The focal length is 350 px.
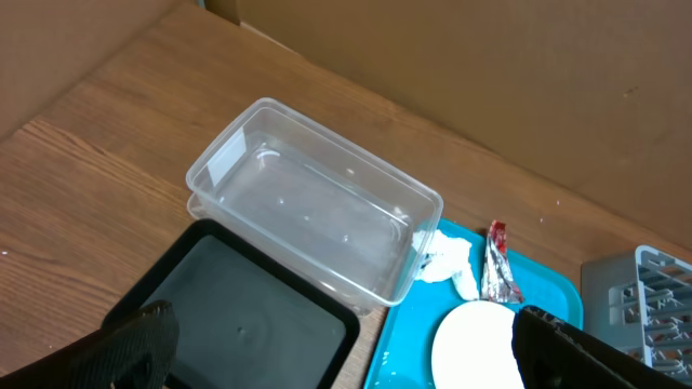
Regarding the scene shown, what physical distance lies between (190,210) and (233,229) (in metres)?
0.091

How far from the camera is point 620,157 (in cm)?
60.7

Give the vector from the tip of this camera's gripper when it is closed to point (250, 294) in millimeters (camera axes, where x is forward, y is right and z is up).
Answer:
(388, -132, -102)

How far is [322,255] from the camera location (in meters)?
0.533

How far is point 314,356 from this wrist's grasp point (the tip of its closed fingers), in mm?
412

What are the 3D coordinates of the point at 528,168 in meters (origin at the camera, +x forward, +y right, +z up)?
(0.714, 0.370, 0.057)

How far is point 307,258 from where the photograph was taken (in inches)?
16.85

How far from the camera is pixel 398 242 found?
1.867ft

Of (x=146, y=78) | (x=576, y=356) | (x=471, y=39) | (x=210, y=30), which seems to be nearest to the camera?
(x=576, y=356)

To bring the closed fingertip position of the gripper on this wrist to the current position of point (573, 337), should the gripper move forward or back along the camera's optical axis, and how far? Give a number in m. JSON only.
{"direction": "back", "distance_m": 0.022}

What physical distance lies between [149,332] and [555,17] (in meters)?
0.592

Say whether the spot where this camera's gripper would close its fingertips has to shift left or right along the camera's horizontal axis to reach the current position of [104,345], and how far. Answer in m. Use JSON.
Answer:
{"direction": "left", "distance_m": 0.046}

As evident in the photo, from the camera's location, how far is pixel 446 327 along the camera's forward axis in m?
0.514

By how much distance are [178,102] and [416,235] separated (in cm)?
46.1

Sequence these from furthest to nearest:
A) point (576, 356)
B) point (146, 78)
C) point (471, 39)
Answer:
point (146, 78) > point (471, 39) > point (576, 356)

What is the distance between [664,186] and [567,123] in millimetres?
214

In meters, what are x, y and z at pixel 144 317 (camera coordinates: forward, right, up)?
(0.080, -0.047, -0.028)

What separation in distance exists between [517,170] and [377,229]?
0.343m

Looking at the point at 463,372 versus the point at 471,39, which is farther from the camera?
the point at 471,39

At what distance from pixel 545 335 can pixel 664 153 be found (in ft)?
2.256

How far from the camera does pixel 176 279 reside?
0.471 meters

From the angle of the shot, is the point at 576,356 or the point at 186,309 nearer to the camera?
the point at 576,356

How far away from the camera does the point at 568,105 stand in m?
0.574

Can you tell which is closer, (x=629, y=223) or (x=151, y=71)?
(x=151, y=71)

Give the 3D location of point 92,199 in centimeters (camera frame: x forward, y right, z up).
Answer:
(49.8, -36.4, -0.5)

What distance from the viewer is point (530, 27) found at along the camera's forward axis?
0.506m

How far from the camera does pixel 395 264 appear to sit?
1.795ft
